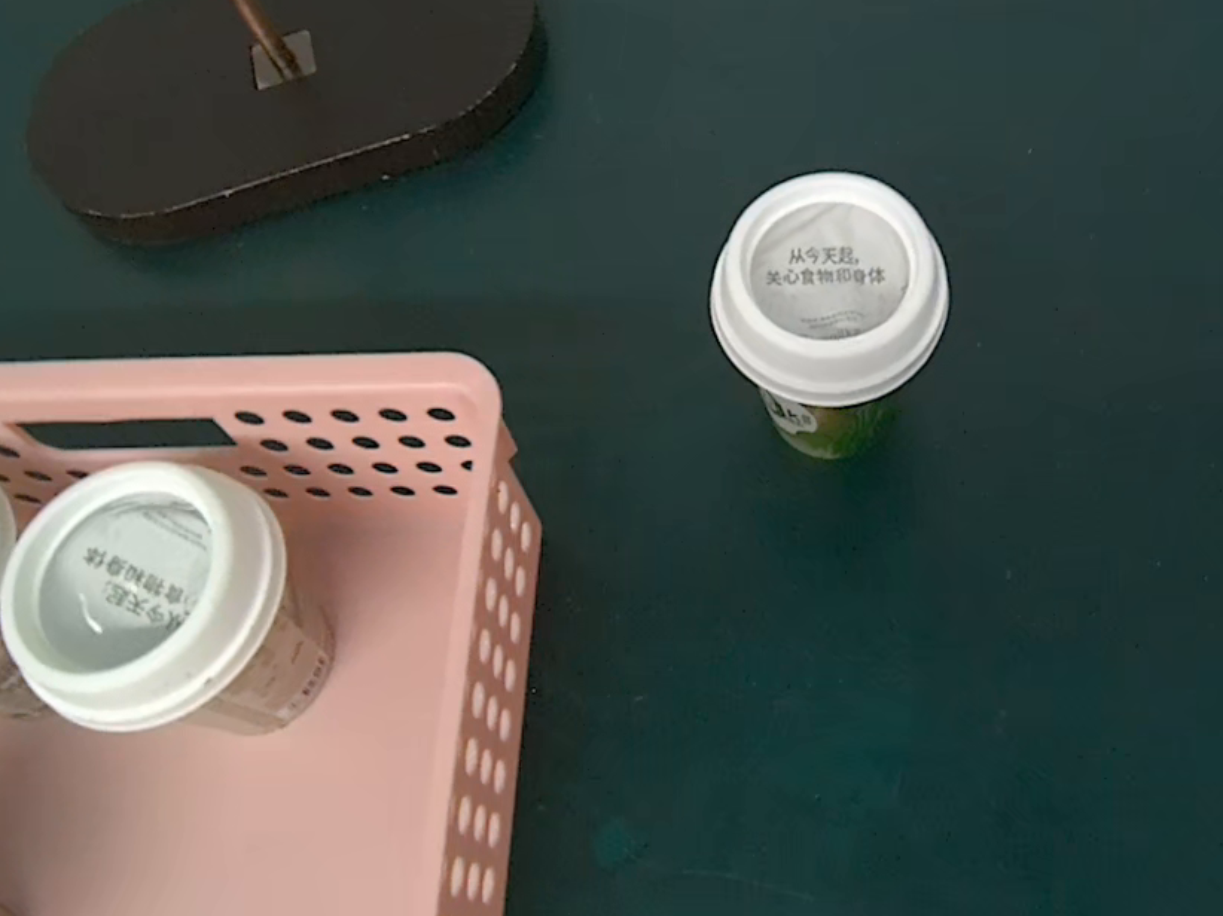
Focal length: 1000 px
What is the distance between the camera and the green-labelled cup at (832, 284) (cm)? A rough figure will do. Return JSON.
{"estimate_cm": 31}
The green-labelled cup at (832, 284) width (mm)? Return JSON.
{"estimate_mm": 70}
